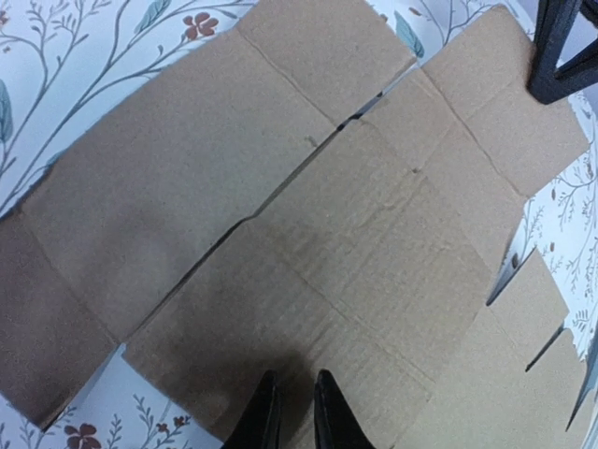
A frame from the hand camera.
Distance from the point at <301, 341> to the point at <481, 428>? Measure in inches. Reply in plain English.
The point at <301, 341> lies at a distance from the point at <481, 428> of about 5 inches.
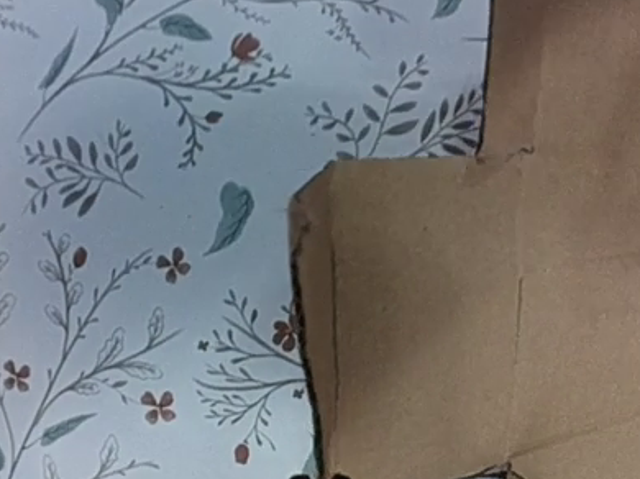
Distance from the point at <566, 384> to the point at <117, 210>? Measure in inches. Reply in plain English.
The point at <566, 384> lies at a distance from the point at <117, 210> of about 7 inches.
